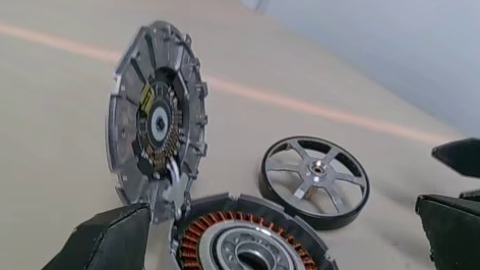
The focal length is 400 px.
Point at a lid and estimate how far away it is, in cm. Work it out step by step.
Pixel: (156, 144)
Edge pixels: (153, 220), (160, 22)
Span in pixels = √((160 - 153)² + (220 - 22)²) = 198 px
Actual span ≈ 7.7 cm
Distance = focal length · actual span / span in pixels = 400 · 7.7 / 198 = 15.6 cm
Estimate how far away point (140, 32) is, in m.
0.137
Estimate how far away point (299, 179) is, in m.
0.269
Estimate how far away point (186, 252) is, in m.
0.174
